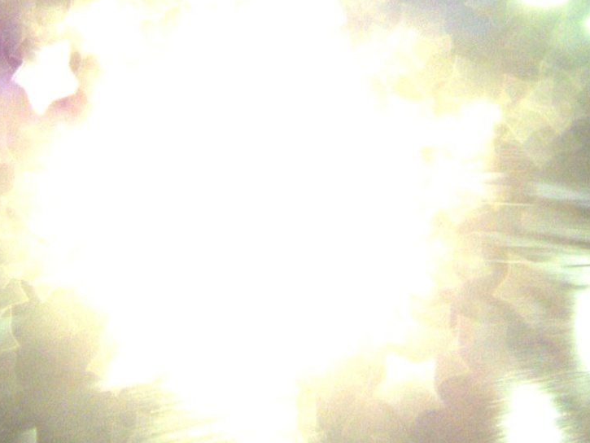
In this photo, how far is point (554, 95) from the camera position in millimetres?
61160

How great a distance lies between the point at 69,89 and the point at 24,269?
4147cm

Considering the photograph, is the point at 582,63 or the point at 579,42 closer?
the point at 579,42

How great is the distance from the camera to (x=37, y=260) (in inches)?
339

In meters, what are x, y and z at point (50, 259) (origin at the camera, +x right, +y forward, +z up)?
(-2.75, 8.87, -0.43)

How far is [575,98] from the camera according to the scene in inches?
2013

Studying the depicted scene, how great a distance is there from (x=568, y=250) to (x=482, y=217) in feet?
10.9

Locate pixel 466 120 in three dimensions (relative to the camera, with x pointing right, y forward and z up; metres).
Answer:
(14.80, 77.65, 8.97)

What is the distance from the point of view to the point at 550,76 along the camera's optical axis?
5240 centimetres

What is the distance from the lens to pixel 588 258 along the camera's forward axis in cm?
1136

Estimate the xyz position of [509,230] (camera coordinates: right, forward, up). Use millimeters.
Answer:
(3163, 13671, -84)

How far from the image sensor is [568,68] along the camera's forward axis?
52.6 metres

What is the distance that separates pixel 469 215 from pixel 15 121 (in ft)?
119

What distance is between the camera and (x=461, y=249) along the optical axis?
1134 cm

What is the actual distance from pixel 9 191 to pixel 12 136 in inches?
949

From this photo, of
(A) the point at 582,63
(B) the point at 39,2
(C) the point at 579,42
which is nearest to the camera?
(C) the point at 579,42

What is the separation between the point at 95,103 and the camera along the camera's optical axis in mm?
59554

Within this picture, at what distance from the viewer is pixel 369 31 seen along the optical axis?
121 feet

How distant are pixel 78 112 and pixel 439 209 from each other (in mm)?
37530

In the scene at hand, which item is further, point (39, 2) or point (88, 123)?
point (39, 2)

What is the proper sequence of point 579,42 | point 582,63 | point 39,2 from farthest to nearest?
point 39,2
point 582,63
point 579,42

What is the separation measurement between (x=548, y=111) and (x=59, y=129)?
3213 centimetres
